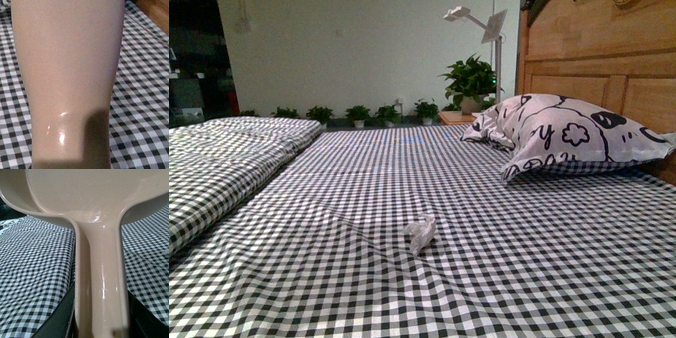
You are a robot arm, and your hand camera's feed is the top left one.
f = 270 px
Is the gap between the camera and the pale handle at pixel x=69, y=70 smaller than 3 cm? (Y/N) N.
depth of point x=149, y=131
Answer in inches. 16.0 in.
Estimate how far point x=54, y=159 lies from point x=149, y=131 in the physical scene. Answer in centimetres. 35.6 cm.
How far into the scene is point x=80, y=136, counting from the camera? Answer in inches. 2.9 in.
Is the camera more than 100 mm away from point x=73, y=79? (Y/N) N.
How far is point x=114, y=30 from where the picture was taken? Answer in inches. 3.7 in.
